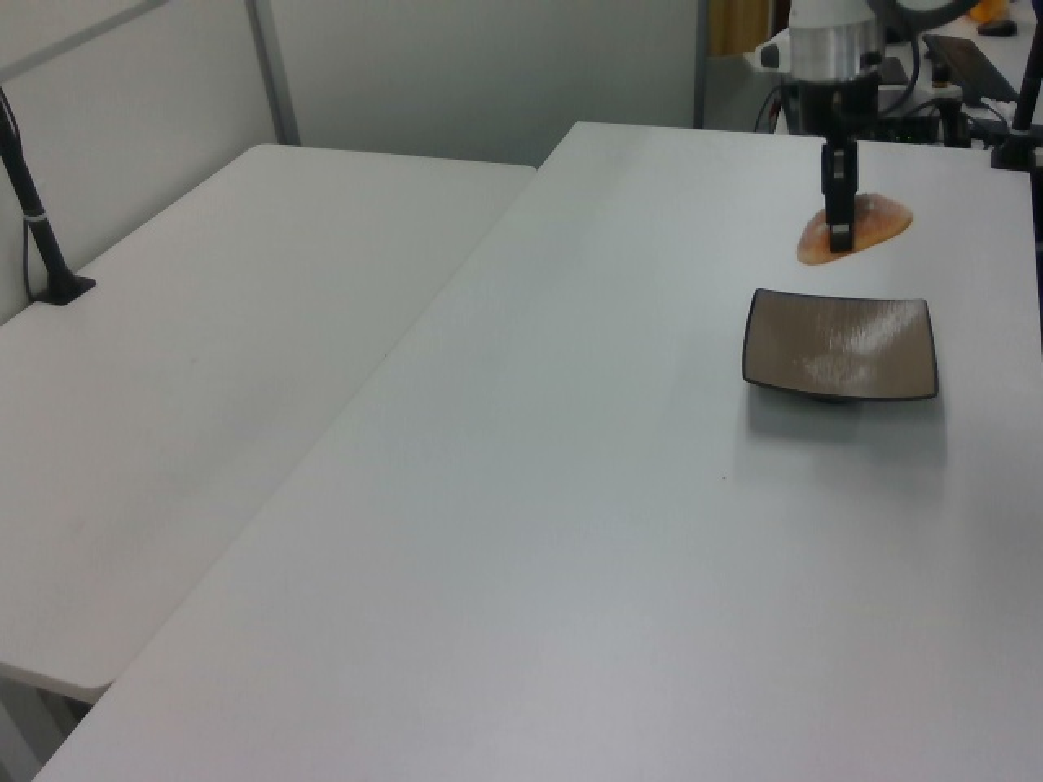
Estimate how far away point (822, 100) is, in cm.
95.7
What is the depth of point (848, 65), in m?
0.929
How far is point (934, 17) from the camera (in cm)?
81.0
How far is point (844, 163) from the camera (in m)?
0.975
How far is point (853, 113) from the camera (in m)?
0.956
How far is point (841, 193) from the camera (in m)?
0.976
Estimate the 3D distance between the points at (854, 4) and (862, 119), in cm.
10.9
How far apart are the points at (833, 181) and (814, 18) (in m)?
0.152
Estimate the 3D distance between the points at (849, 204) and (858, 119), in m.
0.081
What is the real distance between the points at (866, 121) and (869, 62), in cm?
5.8
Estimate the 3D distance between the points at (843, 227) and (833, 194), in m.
0.054
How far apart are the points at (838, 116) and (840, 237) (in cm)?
12.7
